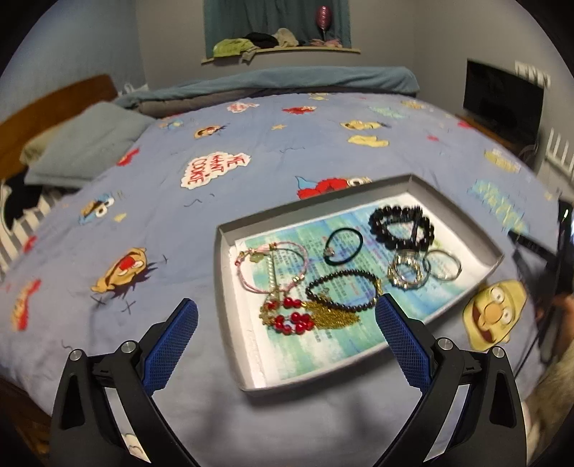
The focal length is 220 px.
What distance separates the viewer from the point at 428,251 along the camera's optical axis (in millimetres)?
226

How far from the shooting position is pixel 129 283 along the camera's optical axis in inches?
9.36

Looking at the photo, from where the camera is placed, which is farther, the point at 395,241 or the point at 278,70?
the point at 278,70

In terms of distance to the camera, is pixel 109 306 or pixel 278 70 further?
pixel 278 70

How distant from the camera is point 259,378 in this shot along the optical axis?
15.6 centimetres

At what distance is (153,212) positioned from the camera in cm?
35.2

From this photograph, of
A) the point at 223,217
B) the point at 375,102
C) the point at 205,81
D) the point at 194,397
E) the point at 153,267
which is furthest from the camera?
the point at 205,81

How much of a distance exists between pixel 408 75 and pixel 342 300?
1.395 m

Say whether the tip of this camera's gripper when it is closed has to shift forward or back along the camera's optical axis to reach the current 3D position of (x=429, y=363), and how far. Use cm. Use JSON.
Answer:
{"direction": "back", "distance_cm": 7.4}

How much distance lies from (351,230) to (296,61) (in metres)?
2.292

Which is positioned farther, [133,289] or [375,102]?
[375,102]

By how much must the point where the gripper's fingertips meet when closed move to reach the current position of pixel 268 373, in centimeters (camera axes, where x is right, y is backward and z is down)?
(-1.5, -2.8, 7.8)

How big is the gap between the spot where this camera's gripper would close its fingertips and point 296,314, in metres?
0.071

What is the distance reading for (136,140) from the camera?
70.7 centimetres

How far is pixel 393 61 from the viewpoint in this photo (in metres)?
1.657

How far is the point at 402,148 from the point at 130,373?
0.563 meters

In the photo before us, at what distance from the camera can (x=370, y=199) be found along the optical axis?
0.297 meters

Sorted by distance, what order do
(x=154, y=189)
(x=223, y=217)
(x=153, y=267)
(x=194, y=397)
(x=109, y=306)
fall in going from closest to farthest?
(x=194, y=397)
(x=109, y=306)
(x=153, y=267)
(x=223, y=217)
(x=154, y=189)

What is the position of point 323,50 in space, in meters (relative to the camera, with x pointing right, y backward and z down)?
(0.373, -1.633, -1.905)

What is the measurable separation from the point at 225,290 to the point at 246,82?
115.7 cm

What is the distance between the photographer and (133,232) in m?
0.317

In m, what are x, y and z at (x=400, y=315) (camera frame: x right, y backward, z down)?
(0.051, -0.085, 0.035)

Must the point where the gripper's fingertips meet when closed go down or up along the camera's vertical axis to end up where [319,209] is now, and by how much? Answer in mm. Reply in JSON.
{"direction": "up", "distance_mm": 71}

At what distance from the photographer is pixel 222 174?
418 mm

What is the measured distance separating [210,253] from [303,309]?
0.141 m

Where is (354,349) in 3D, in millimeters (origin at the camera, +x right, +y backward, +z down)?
(57, -163, 94)

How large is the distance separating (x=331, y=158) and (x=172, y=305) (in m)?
0.382
